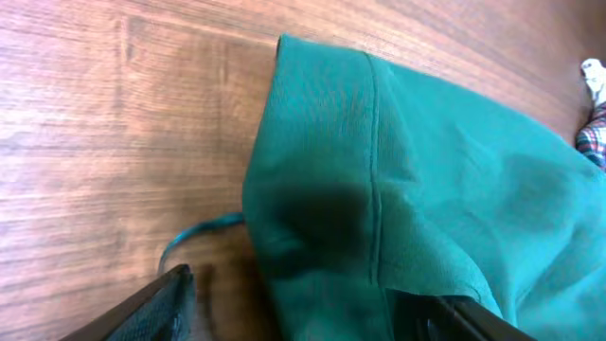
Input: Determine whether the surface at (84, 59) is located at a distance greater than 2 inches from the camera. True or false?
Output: true
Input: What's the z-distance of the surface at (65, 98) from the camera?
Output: Somewhere near 9.7 centimeters.
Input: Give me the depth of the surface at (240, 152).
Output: That's 13.1 centimeters.
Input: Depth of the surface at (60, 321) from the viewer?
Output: Around 9.2 centimeters.
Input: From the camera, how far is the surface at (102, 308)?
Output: I'd estimate 9.9 centimeters.
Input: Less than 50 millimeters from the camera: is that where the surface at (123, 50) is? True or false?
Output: false
